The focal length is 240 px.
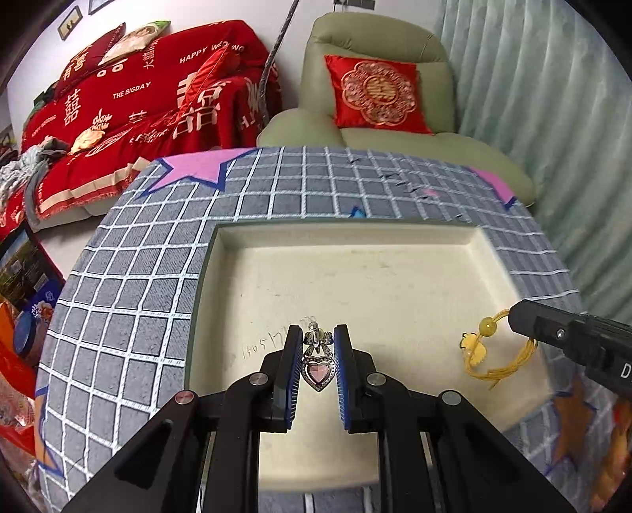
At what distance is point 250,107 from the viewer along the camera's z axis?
0.67 meters

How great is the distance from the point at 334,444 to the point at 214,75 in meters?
1.09

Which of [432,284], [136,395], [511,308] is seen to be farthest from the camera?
[432,284]

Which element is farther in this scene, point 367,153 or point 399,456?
point 367,153

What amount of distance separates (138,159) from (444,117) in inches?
53.69

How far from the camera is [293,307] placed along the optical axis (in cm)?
19.9

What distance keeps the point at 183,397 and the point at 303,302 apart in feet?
0.47

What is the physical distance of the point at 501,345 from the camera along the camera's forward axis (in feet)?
0.60

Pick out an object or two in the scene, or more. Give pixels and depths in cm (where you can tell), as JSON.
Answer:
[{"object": "green armchair", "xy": [379, 47]}, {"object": "bracelet", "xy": [480, 351]}, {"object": "red cushion", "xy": [375, 95], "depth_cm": 75.2}, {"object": "red cover", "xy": [138, 103]}, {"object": "pink heart stone", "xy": [318, 371], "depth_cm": 11.5}, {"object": "grey checked cloth", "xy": [130, 300], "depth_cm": 18.9}]

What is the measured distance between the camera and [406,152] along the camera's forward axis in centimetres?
68.8

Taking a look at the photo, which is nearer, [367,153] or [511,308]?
[511,308]

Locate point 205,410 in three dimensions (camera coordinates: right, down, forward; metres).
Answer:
(-0.039, 0.048, 0.067)

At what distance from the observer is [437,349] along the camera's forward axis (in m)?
0.18

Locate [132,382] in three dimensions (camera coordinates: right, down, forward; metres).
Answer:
(-0.156, 0.094, 0.142)

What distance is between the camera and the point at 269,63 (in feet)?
1.76

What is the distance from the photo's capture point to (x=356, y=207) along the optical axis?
0.29m

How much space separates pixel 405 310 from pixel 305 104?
1056mm

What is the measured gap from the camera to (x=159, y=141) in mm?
674
